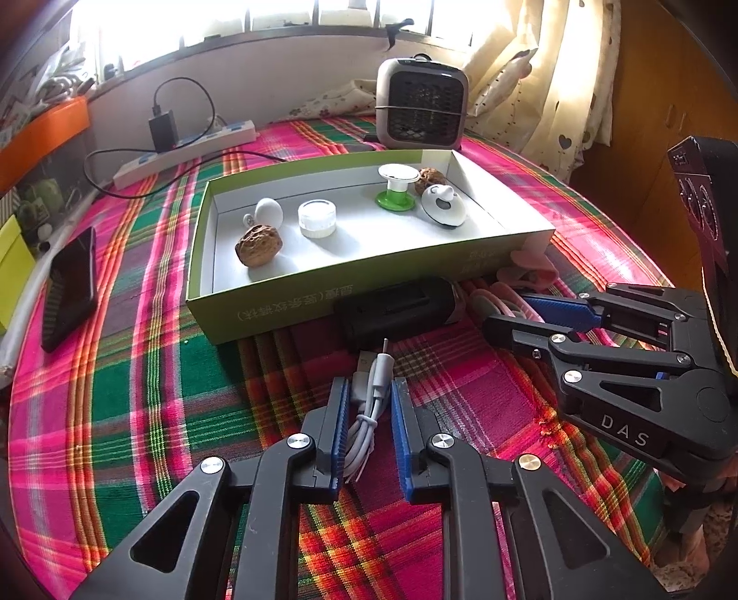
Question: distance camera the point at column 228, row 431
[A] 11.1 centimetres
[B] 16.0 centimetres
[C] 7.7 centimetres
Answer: A

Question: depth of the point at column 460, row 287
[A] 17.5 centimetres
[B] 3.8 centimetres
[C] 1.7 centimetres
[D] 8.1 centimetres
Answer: A

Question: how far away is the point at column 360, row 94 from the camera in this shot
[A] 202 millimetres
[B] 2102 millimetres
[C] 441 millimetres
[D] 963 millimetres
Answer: C

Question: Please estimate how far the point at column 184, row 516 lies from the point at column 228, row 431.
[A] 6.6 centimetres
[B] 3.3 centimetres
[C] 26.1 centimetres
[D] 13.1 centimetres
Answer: A

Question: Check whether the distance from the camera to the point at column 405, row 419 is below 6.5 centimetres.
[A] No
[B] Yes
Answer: A

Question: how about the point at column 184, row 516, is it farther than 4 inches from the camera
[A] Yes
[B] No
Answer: B

